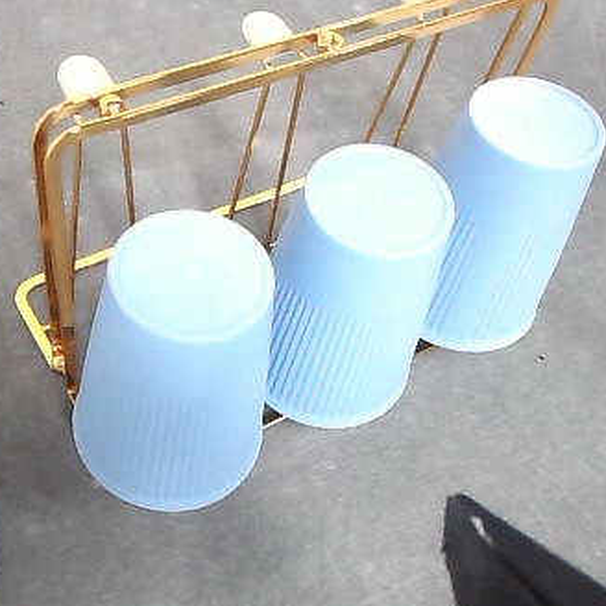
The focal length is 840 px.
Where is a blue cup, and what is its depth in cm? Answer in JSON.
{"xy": [518, 157], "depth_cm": 33.1}
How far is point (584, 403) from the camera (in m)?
0.458
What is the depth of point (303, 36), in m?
0.310
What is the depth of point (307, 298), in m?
0.319
